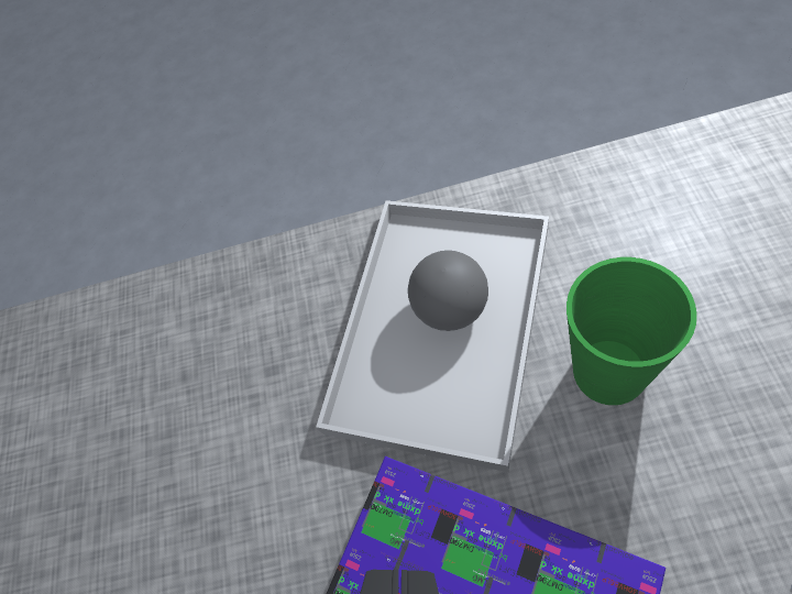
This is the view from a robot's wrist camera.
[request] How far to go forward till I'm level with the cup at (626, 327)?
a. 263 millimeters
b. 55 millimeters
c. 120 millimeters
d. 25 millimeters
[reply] a
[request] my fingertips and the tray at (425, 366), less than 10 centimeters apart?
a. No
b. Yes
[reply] a
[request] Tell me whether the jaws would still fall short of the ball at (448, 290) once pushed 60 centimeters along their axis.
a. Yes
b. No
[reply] b
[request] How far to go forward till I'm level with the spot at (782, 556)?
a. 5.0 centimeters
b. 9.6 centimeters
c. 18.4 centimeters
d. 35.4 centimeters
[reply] c
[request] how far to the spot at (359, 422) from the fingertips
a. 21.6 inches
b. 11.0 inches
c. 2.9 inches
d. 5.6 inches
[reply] b
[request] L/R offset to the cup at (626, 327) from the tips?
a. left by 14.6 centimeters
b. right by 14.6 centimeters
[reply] b
